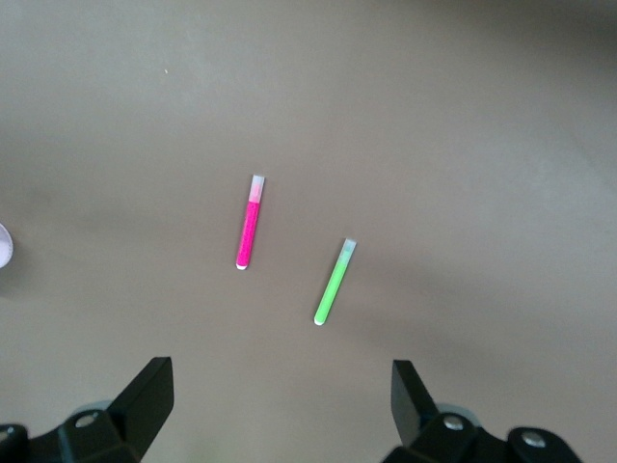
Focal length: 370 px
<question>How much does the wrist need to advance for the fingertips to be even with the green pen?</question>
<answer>35.6 centimetres from the fingertips.</answer>
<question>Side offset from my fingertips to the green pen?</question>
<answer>Roughly 4.8 centimetres to the right.</answer>
